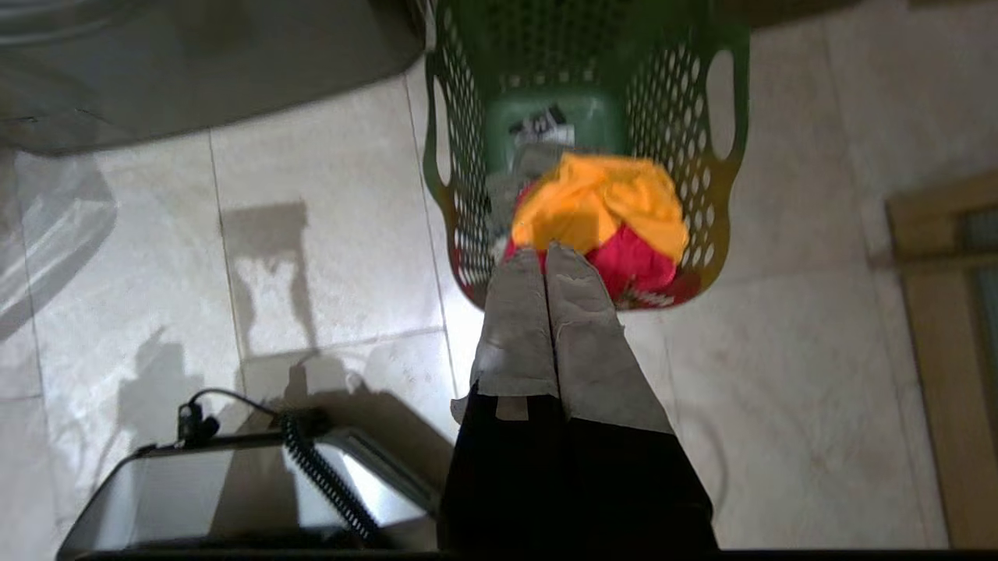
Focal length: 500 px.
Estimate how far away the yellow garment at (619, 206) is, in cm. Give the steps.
Real span ≈ 18.5 cm
Opposite edges: (525, 198), (680, 212)
Span in the image = √((680 − 525)² + (212 − 198)²) = 156 px
Distance from the camera = focal length × real span ÷ span in the image = 500 × 18.5 ÷ 156 = 59.3 cm
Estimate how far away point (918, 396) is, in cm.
78.2
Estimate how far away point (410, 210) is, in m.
0.82
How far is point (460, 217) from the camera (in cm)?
53.9
